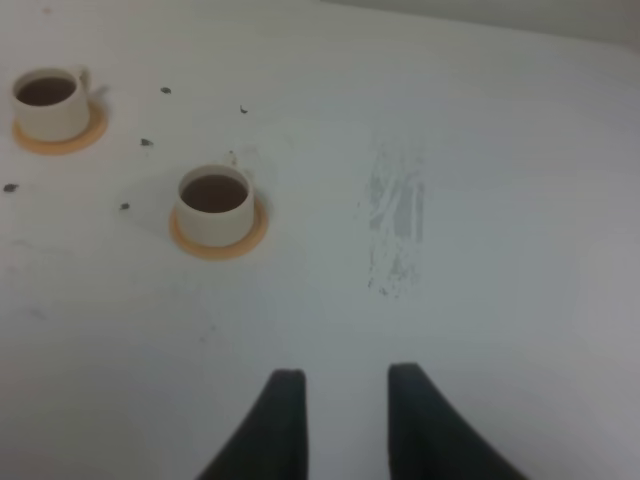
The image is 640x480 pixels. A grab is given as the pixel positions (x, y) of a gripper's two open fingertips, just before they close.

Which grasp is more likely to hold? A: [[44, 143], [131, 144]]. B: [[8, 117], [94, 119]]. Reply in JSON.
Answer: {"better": "B", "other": "finger_hits_object"}

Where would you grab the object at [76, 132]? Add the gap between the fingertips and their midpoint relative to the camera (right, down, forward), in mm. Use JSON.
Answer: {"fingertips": [[3, 122], [103, 101]], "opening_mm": 79, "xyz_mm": [-222, -107, 510]}

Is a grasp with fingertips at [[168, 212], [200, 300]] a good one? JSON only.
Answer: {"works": false, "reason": "slips"}

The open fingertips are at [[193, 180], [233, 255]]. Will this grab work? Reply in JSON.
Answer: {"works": true}

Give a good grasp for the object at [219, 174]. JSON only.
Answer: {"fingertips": [[163, 218], [267, 212]]}

